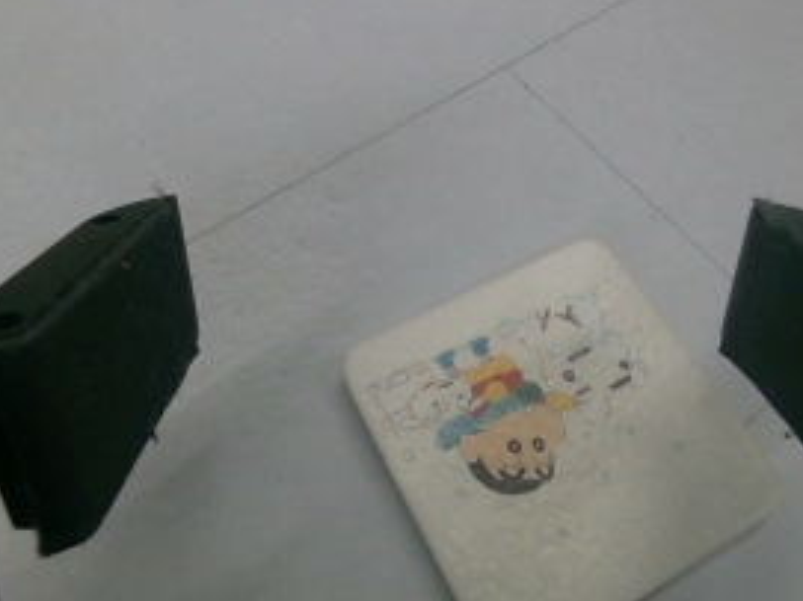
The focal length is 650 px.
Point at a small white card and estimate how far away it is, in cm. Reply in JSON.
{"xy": [582, 475], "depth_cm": 10.9}
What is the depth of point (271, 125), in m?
0.146
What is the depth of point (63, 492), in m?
0.068
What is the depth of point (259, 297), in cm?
12.7
